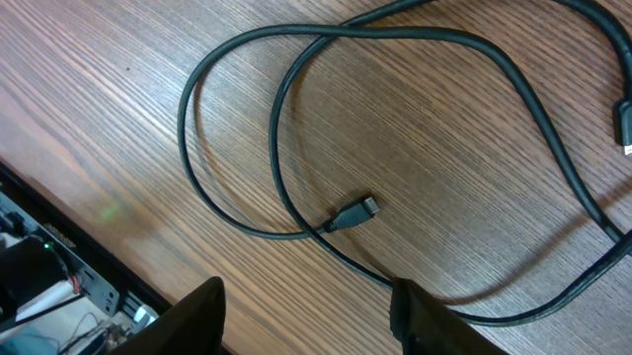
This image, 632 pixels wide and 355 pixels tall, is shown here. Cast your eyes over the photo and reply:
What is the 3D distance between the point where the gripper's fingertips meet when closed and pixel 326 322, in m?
0.21

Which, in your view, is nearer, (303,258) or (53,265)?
(303,258)

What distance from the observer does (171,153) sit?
268 millimetres

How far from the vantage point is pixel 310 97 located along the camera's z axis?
0.20 meters

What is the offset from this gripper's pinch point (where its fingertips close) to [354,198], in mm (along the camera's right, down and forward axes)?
(28, -20, 123)

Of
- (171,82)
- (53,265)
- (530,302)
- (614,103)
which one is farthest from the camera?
(53,265)

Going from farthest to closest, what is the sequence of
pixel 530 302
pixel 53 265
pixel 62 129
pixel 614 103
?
pixel 53 265
pixel 62 129
pixel 530 302
pixel 614 103

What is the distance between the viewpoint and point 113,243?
36.5 centimetres

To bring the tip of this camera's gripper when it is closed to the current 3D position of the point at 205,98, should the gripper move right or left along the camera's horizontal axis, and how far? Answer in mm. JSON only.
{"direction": "left", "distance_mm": 77}

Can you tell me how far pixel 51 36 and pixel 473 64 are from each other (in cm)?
32.5

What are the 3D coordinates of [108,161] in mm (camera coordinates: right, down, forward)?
(-197, -15, 307)

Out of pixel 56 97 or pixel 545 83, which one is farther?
pixel 56 97

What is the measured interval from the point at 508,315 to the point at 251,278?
8.02 inches

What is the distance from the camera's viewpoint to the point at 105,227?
0.36 meters

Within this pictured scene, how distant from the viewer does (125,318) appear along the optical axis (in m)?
0.36

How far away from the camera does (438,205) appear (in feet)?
0.64

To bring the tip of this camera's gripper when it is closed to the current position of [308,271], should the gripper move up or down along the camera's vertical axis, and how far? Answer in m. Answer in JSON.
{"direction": "down", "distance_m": 0.043}

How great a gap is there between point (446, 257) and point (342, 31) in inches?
6.09

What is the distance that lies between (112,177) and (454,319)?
33.8 centimetres

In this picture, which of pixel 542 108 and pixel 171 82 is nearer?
pixel 542 108

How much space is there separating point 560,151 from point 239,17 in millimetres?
193

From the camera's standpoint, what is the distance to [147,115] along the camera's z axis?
261mm

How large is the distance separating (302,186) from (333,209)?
27mm

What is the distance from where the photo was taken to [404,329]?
0.09 m

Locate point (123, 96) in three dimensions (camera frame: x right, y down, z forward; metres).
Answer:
(-0.156, -0.067, 0.263)

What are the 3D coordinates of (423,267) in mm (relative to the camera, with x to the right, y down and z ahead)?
(76, 63, 218)

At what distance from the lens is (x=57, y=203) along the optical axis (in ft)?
1.24
